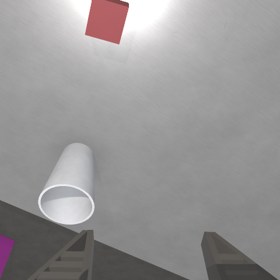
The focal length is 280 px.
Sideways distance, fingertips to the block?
26 mm to the left
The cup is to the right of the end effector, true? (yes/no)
no
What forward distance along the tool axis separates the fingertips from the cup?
about 236 mm
